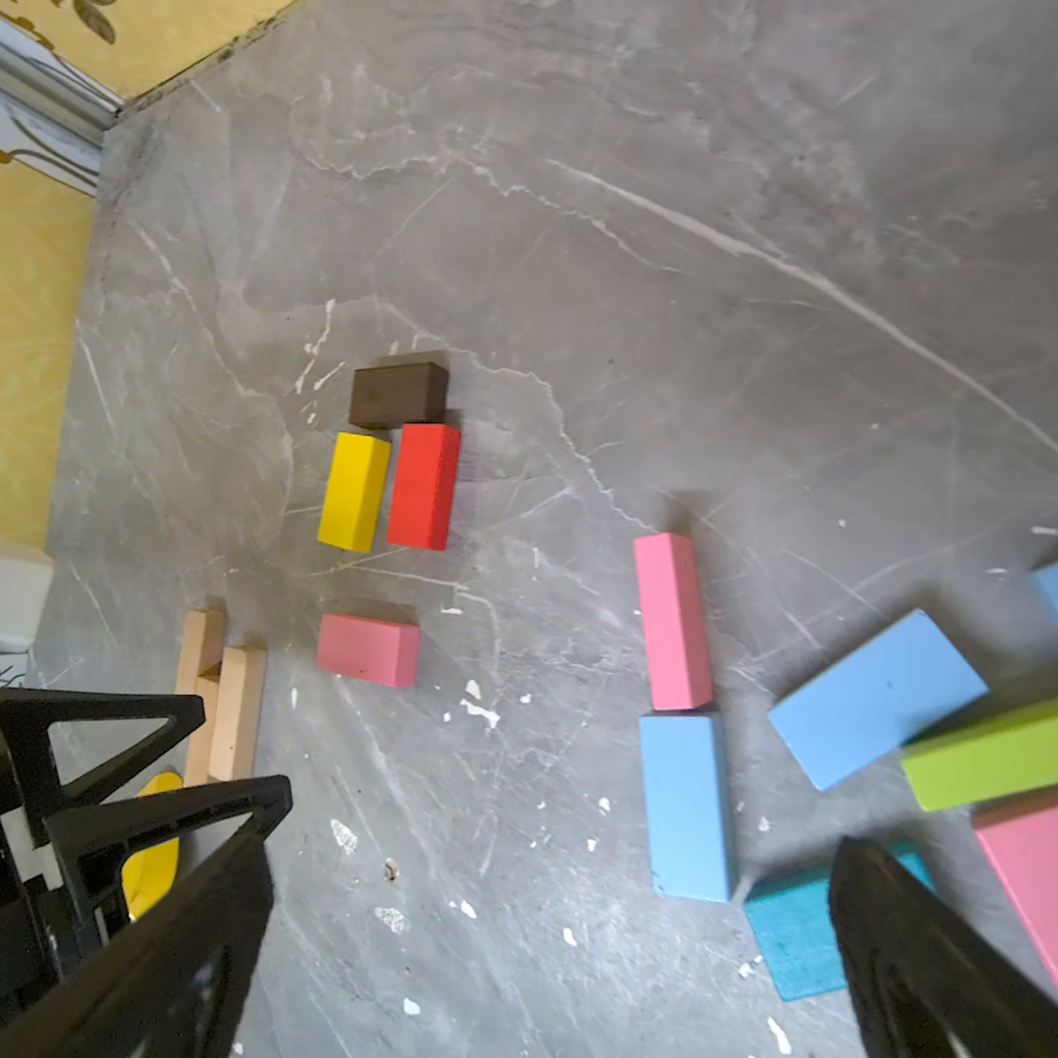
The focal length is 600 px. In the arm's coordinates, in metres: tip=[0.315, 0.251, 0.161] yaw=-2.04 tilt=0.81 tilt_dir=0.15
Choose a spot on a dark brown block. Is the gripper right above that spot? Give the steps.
Dark brown block: at (397, 394)
Where the gripper would land: (752, 739)
Gap right in the picture ≈ -0.170 m
Gap up in the picture ≈ 0.154 m
Picture right, in the arm's axes = (cos(yaw), sin(yaw)) = (cos(-2.04), sin(-2.04)) = (-0.452, -0.892)
Picture up, in the arm's axes = (-sin(yaw), cos(yaw)) = (0.892, -0.452)
Move = gap right × picture right + gap up × picture up = -0.170 × (-0.452, -0.892) + 0.154 × (0.892, -0.452) = (0.214, 0.082) m
Goal = tip + move = (0.315, 0.251) + (0.214, 0.082) = (0.529, 0.333) m
Distance to move = √(0.214² + 0.082²) = 0.229 m
Lined up (within 0.02 m)? 0.229 ≥ 0.02, so no
